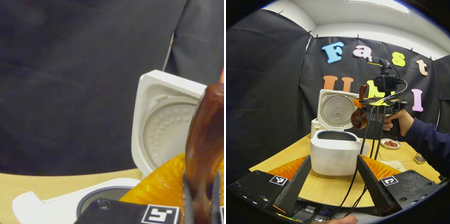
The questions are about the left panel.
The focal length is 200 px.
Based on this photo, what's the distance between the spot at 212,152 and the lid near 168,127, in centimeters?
My estimate is 23cm.
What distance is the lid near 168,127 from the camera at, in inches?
Its depth is about 12in.
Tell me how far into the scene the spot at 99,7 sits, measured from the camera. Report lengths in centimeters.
Maybe 84cm.
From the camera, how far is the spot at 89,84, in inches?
The camera is 39in from the spot at 89,84.
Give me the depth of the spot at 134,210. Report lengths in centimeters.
Looks like 8cm.
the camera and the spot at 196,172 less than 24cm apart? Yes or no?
Yes
